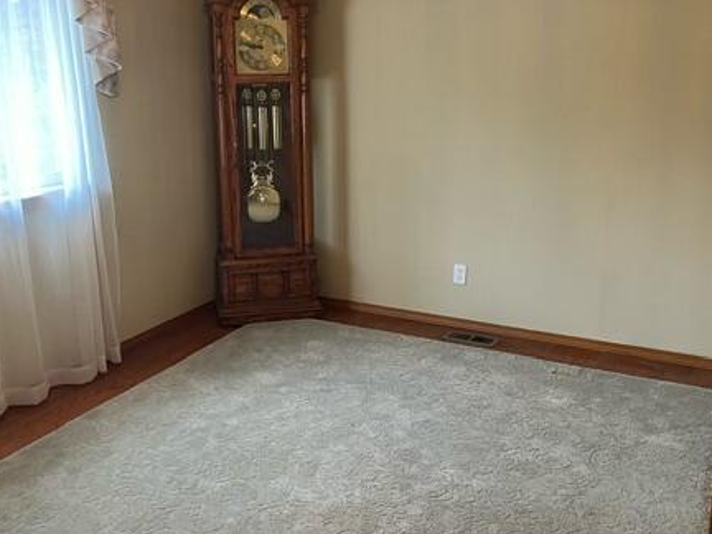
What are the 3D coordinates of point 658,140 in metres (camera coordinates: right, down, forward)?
(1.42, -0.59, 3.66)

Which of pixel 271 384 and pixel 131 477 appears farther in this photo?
pixel 271 384

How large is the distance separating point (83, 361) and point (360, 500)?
1.62 m

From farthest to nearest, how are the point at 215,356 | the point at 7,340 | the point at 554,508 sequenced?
the point at 215,356 → the point at 7,340 → the point at 554,508

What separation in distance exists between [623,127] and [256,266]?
6.71 feet

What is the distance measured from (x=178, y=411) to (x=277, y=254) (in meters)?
1.31

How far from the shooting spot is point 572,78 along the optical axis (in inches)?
148

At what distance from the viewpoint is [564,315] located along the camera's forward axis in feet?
13.4

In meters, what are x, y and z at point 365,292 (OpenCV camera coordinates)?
(0.05, 0.15, 4.63)

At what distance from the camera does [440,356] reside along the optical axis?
153 inches

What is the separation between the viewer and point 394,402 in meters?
3.38

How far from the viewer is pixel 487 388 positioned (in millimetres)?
3524

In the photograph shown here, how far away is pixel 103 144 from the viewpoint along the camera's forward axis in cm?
360

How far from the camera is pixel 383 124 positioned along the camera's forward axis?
14.1 ft

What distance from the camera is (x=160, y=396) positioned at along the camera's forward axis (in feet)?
11.3

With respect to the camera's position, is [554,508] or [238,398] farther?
[238,398]

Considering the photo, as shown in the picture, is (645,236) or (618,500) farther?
(645,236)

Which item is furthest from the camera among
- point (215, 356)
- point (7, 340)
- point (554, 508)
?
point (215, 356)

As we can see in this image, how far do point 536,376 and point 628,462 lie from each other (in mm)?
799

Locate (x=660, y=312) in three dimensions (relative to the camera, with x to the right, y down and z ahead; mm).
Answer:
(1488, 219, 3860)

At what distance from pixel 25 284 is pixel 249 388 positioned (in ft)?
3.46

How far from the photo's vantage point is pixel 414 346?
4.02 meters

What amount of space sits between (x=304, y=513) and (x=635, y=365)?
199 centimetres
